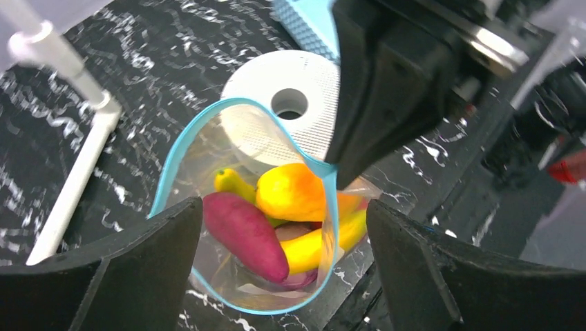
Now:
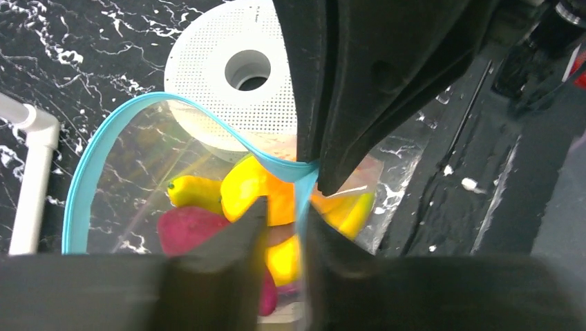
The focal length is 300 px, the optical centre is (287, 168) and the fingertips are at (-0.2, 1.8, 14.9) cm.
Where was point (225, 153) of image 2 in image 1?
[256, 164]
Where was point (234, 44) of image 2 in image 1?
[282, 82]
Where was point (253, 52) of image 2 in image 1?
[296, 91]
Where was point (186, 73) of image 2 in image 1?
[240, 95]
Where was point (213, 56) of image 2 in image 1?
[263, 87]
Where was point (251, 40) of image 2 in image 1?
[297, 82]
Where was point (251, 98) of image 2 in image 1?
[289, 126]
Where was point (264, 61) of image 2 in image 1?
[302, 101]
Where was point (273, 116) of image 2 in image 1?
[303, 144]
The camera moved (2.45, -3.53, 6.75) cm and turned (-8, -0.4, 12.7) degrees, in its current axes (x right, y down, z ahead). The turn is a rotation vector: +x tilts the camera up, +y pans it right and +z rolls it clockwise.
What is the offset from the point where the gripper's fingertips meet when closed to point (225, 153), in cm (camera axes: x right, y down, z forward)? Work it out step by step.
Same point in image 1: (256, 164)
Lens distortion: small
Without the rotation = (256, 164) rotated by (8, 0.4, -12.7) degrees = (253, 129)
Shift in x = 253 - 225 = 28 px
Pixels from centre = 253 - 287 = -34 px
Depth = (focal length * move right - pixels from centre * move ahead) / shift = (300 * 2.45 - (-34) * 6.75) / 28 = (735 - (-229.5)) / 28 = 964.5 / 28 = 34.4 cm
Right of the camera = (x - centre x) * depth / focal length = (225 - 287) * 34.4 / 300 = -7.1 cm
Down from the camera = (y - centre y) * depth / focal length = (153 - 168) * 34.4 / 300 = -1.7 cm
From the fingertips = (right, down, depth) - fingertips = (-7.1, -1.7, 34.4) - (-0.2, 1.8, 14.9) = (-6.9, -3.5, 19.5) cm
Between the fingers? no
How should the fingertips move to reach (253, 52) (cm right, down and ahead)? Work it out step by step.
Same point in image 1: (296, 91)
Lens distortion: small
Without the rotation = (296, 91) rotated by (8, 0.4, -12.7) degrees = (276, 44)
Shift in x = 276 - 253 = 23 px
Pixels from centre = 276 - 287 = -11 px
Depth = (focal length * move right - pixels from centre * move ahead) / shift = (300 * 2.45 - (-11) * 6.75) / 23 = (735 - (-74.25)) / 23 = 809.25 / 23 = 35.2 cm
Right of the camera ~ -4.1 cm
Down from the camera ~ -13.8 cm
From the fingertips = (right, down, depth) - fingertips = (-4.1, -13.8, 35.2) - (-0.2, 1.8, 14.9) = (-3.9, -15.6, 20.3) cm
Between the fingers? no
